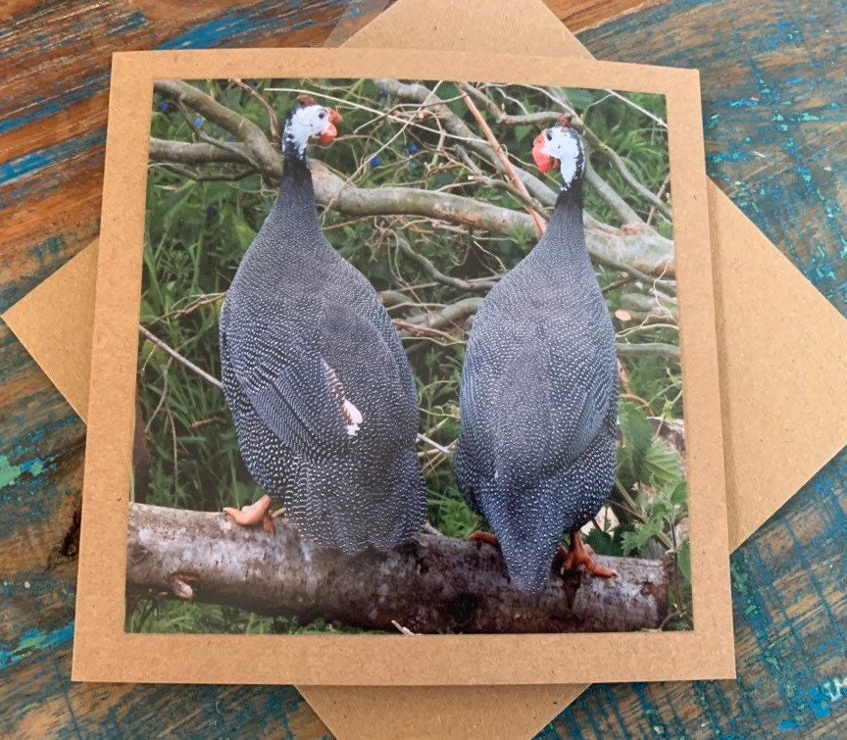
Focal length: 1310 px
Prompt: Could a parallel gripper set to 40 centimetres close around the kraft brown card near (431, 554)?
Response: Yes

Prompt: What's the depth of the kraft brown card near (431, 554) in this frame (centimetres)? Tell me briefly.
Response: The kraft brown card near (431, 554) has a depth from the camera of 30.6 centimetres.

